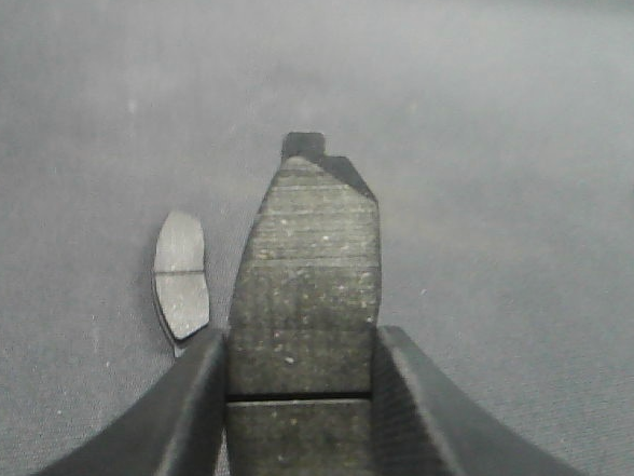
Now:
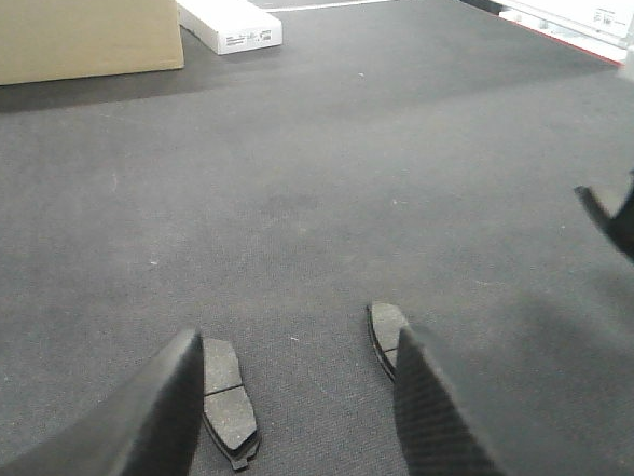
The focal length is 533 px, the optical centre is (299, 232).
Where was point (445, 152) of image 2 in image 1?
[481, 64]
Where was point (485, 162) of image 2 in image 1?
[520, 88]
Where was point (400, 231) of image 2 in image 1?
[410, 143]
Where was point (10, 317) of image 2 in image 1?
out of view
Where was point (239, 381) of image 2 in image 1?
[201, 267]
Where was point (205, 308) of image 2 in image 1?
[180, 174]
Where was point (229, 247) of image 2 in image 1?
[220, 111]
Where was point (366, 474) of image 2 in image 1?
hidden
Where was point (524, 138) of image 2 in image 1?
[568, 71]
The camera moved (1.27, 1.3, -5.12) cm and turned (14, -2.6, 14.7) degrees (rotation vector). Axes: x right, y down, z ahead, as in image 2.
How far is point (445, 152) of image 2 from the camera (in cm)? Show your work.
In image 1: (481, 64)
Lens distortion: small
Corrected for the turn = (481, 64) rotated by (-14, 2.6, -14.7) degrees = (467, 155)
Shift in x = 467 - 445 = 22 px
Pixels from centre = 467 - 299 = 168 px
Depth = (focal length * move right - pixels from centre * move ahead) / shift = (533 * 1.27 - 168 * (-5.12)) / 22 = (676.91 - (-860.16)) / 22 = 1537.07 / 22 = 69.9 cm
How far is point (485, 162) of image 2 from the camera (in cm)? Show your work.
In image 1: (520, 88)
Lens distortion: small
Corrected for the turn = (520, 88) rotated by (-14, 2.6, -14.7) degrees = (511, 167)
Shift in x = 511 - 485 = 26 px
Pixels from centre = 511 - 299 = 212 px
Depth = (focal length * move right - pixels from centre * move ahead) / shift = (533 * 1.27 - 212 * (-5.12)) / 26 = (676.91 - (-1085.44)) / 26 = 1762.35 / 26 = 67.8 cm
